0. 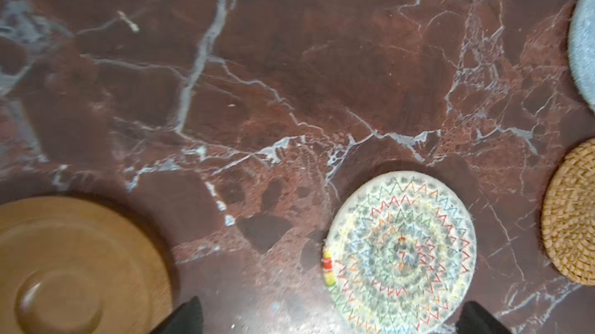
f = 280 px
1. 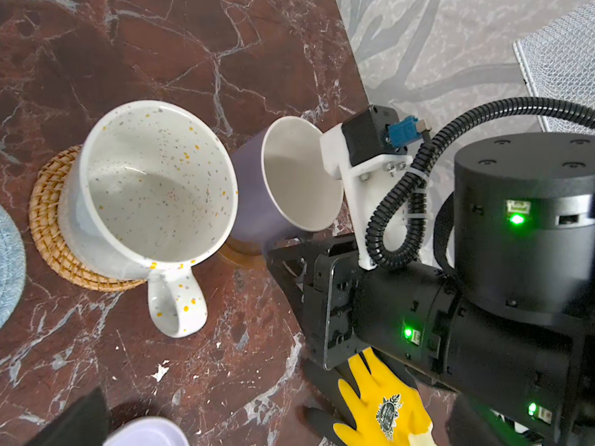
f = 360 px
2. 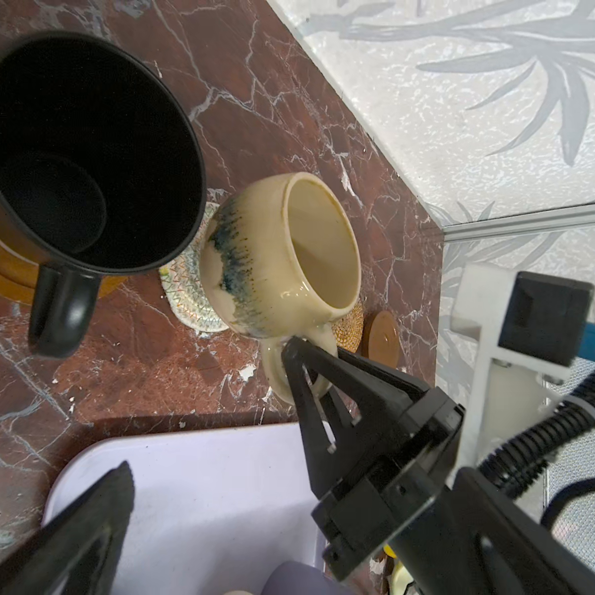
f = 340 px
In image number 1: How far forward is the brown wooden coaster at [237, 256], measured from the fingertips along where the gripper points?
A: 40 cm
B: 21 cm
B
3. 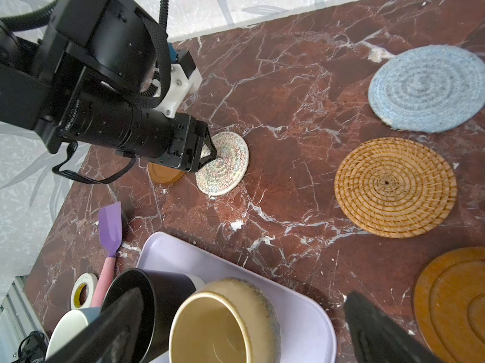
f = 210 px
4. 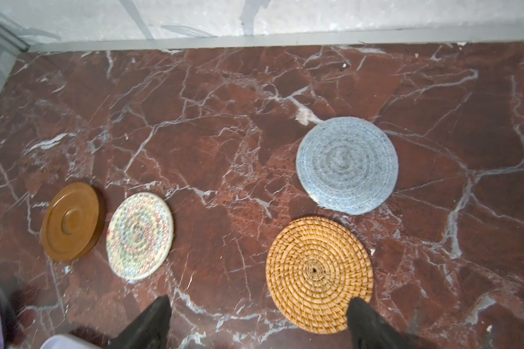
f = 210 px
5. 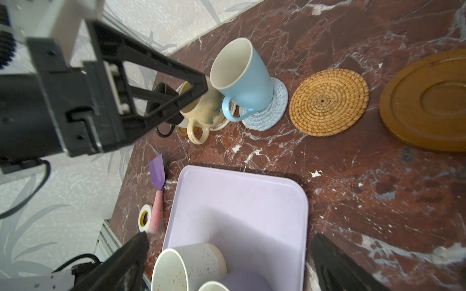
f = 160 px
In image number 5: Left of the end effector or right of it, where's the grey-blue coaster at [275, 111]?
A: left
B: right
B
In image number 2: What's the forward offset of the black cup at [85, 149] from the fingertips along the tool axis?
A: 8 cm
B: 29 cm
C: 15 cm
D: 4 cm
C
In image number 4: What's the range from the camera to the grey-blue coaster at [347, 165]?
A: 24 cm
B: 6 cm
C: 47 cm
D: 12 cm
A
